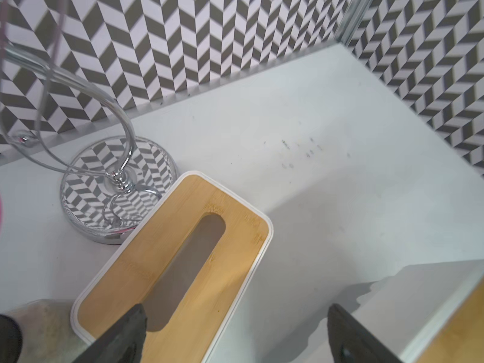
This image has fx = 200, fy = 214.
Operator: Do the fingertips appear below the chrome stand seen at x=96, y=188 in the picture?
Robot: yes
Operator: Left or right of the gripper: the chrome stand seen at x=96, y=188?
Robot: left
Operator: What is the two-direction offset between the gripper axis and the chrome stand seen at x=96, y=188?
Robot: 0.167 meters left and 0.031 meters down
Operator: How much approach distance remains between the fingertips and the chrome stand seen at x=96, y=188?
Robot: 0.178 meters
